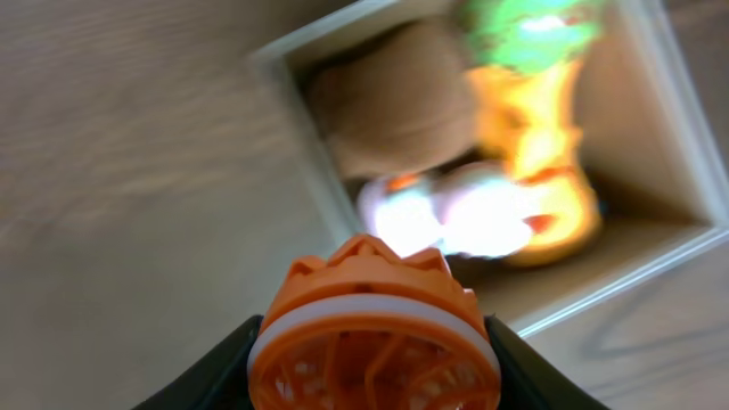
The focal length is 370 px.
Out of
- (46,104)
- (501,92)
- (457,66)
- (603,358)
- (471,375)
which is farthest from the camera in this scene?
(603,358)

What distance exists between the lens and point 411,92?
0.640 ft

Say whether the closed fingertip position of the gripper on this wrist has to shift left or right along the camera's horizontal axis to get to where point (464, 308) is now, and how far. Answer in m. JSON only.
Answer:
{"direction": "right", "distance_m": 0.021}

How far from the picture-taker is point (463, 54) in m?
0.20

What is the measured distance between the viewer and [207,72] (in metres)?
0.27

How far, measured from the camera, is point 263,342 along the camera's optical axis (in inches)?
2.81

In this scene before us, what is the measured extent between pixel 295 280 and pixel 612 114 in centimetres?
24.4

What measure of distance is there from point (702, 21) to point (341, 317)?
385mm

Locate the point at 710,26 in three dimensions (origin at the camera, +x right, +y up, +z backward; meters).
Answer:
(0.270, 0.140, -0.289)

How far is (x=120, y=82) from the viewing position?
10.55 inches

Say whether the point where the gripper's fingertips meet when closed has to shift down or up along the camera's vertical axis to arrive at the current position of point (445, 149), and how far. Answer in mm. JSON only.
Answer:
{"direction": "up", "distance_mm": 65}

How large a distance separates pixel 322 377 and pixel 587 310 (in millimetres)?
301

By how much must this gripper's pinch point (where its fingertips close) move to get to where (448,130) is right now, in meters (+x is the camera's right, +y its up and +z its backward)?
(0.046, 0.075, -0.109)

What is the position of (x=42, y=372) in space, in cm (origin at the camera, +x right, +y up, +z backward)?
(-24.8, -12.8, -28.0)

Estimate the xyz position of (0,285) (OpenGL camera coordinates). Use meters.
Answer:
(-0.274, -0.060, -0.274)

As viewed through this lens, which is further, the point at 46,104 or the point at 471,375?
the point at 46,104

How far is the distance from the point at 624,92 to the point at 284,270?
256 mm

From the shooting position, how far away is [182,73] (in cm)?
27.0

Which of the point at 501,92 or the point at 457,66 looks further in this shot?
the point at 501,92

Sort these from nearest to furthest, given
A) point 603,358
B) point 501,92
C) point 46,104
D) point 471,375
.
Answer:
1. point 471,375
2. point 501,92
3. point 46,104
4. point 603,358

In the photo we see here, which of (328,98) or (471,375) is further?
(328,98)

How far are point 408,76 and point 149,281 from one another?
24.1 cm

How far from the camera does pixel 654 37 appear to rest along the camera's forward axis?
7.61 inches

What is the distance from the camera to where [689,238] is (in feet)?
0.66

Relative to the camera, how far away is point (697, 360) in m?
0.31

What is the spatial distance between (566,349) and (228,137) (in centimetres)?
31.8

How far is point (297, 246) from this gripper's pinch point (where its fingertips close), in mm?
196
